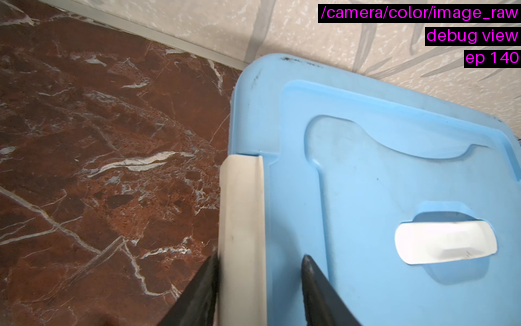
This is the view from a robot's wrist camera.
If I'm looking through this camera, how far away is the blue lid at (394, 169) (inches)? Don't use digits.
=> Five inches.
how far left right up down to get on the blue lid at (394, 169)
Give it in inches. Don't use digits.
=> Right by four inches, up by one inch.
